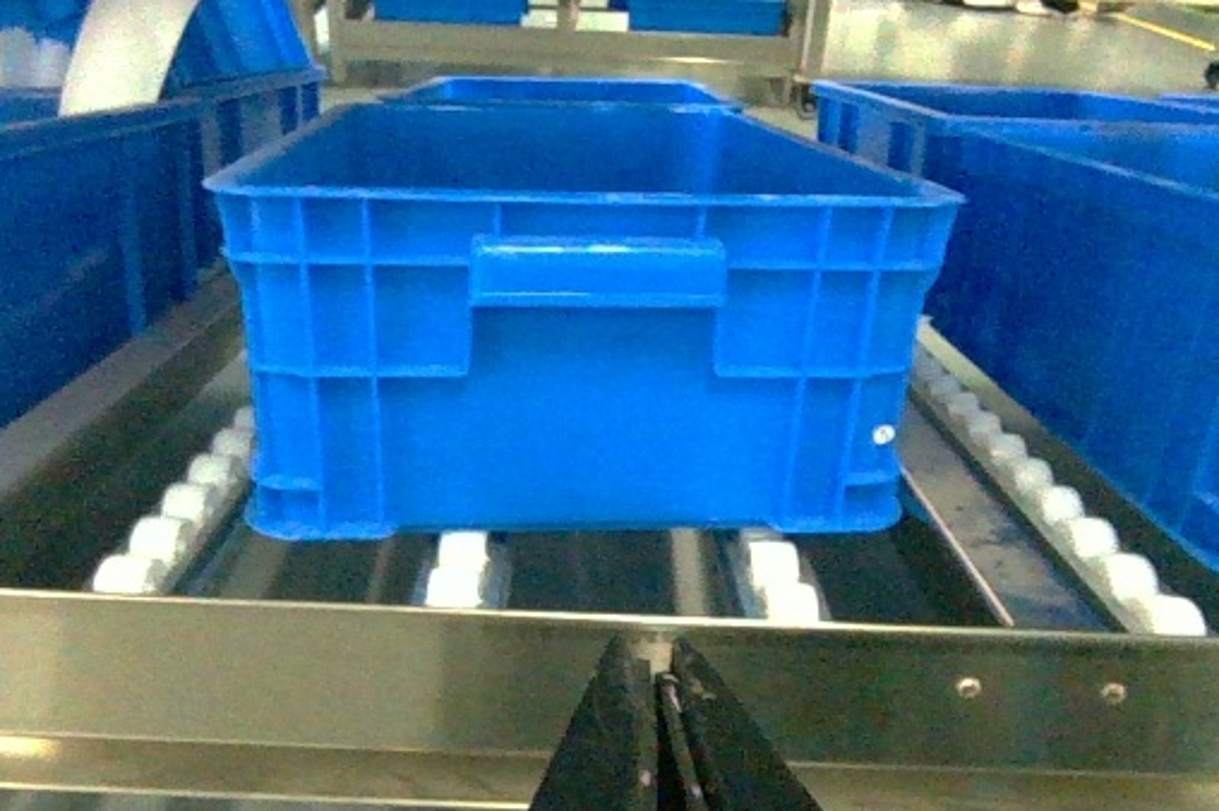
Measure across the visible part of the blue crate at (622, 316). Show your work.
Real size ≈ 28.2 cm
Edge pixels: (245, 322), (917, 313)
Size in the image = sqrt((917 - 245)^2 + (322 - 313)^2) = 672 px
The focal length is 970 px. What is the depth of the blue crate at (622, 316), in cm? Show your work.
Depth = focal length * real size / size in the image = 970 * 28.2 / 672 = 40.7 cm
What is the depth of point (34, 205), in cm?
55.3
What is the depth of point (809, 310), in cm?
40.0
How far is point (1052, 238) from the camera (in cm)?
59.1
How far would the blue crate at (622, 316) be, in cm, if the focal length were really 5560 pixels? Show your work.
Depth = focal length * real size / size in the image = 5560 * 28.2 / 672 = 233.3 cm
